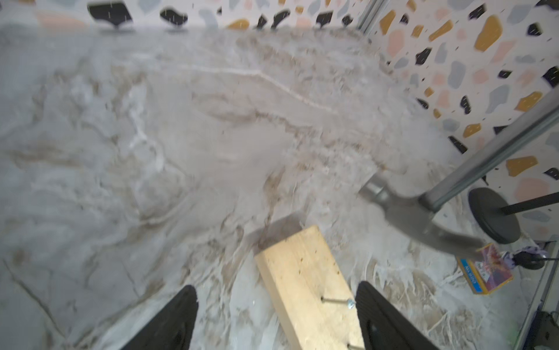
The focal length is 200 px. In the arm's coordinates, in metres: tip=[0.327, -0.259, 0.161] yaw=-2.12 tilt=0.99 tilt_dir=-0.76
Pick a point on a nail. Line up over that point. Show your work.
Nail: at (335, 301)
Going straight down, the gripper lands at: (234, 293)
Error right in the image ≈ 0.104 m
Error up in the image ≈ -0.008 m
Image right, in the arm's axes = (cos(yaw), sin(yaw)) = (cos(-2.12), sin(-2.12)) = (-0.522, -0.853)
Image up, in the arm's axes = (-sin(yaw), cos(yaw)) = (0.853, -0.522)
Move = error right * image right + error up * image up = 0.104 * (-0.522, -0.853) + (-0.008) * (0.853, -0.522) = (-0.061, -0.085) m
New position = tip + move = (0.327, -0.259) + (-0.061, -0.085) = (0.266, -0.344) m
Distance to move = sqrt((-0.061)^2 + (-0.085)^2) = 0.105 m
Already lined up (within 0.02 m)? 0.105 >= 0.02, so no
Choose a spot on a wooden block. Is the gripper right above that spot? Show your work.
Wooden block: at (302, 273)
Going straight down, the gripper lands at: (234, 293)
Error right in the image ≈ 0.067 m
Error up in the image ≈ 0.019 m
Image right, in the arm's axes = (cos(yaw), sin(yaw)) = (cos(-2.12), sin(-2.12)) = (-0.522, -0.853)
Image up, in the arm's axes = (-sin(yaw), cos(yaw)) = (0.853, -0.522)
Move = error right * image right + error up * image up = 0.067 * (-0.522, -0.853) + 0.019 * (0.853, -0.522) = (-0.019, -0.067) m
New position = tip + move = (0.327, -0.259) + (-0.019, -0.067) = (0.308, -0.326) m
Distance to move = sqrt((-0.019)^2 + (-0.067)^2) = 0.070 m
Lined up (within 0.02 m)? 0.070 >= 0.02, so no
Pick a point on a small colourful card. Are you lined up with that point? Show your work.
Small colourful card: at (484, 270)
Going straight down, the gripper lands at: (234, 293)
Error right in the image ≈ 0.411 m
Error up in the image ≈ 0.030 m
Image right, in the arm's axes = (cos(yaw), sin(yaw)) = (cos(-2.12), sin(-2.12)) = (-0.522, -0.853)
Image up, in the arm's axes = (-sin(yaw), cos(yaw)) = (0.853, -0.522)
Move = error right * image right + error up * image up = 0.411 * (-0.522, -0.853) + 0.030 * (0.853, -0.522) = (-0.189, -0.366) m
New position = tip + move = (0.327, -0.259) + (-0.189, -0.366) = (0.138, -0.625) m
Distance to move = sqrt((-0.189)^2 + (-0.366)^2) = 0.412 m
Lined up (within 0.02 m)? 0.412 >= 0.02, so no
